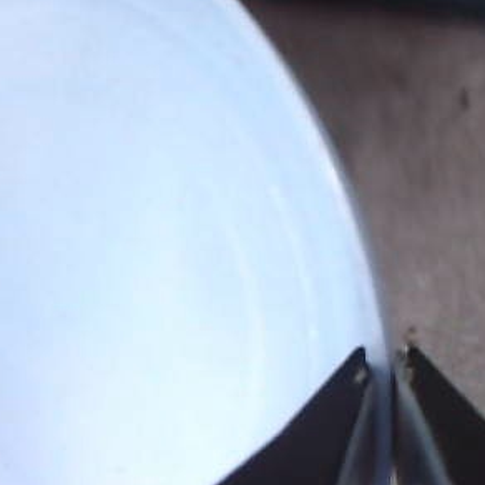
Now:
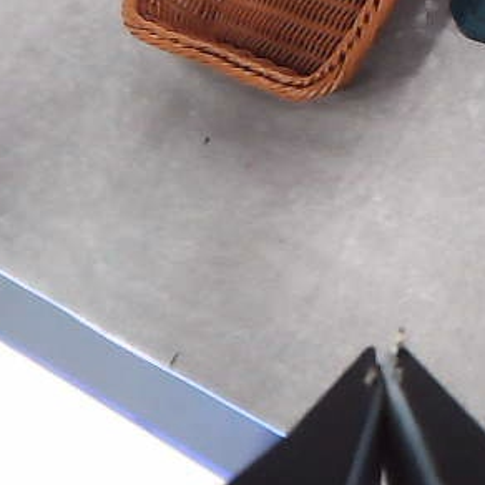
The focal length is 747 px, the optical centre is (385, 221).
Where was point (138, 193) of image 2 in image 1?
out of view
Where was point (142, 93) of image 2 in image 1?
out of view
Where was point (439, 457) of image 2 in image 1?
on the gripper
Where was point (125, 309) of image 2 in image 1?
out of view
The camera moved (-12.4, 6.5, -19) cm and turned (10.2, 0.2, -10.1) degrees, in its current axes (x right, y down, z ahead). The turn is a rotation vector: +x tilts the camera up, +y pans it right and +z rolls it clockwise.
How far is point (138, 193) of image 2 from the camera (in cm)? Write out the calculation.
In image 1: out of view, so can't triangulate
Estimated depth ≈ 54.8 cm
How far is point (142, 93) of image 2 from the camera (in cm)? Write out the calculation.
In image 1: out of view, so can't triangulate
Estimated depth ≈ 57.6 cm
